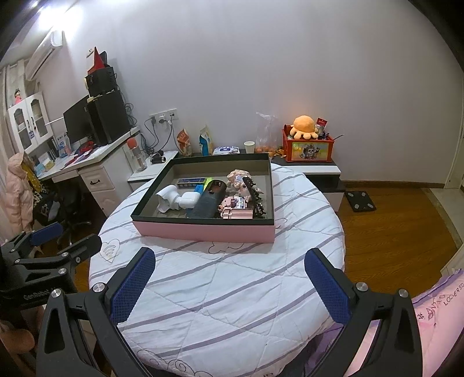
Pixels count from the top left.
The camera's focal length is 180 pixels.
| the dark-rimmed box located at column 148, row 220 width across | 29.4cm |
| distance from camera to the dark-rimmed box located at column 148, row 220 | 31.9cm |
